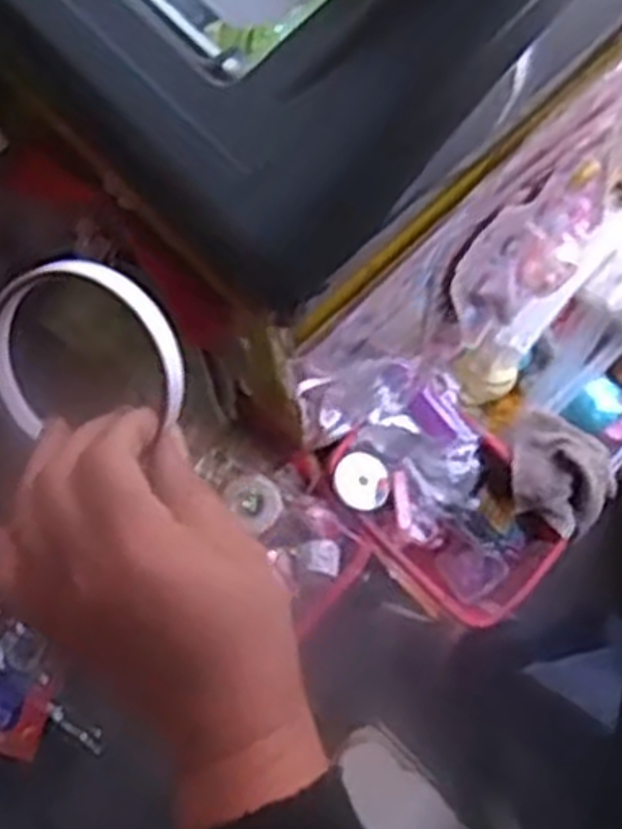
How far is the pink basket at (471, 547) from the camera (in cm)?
101.4
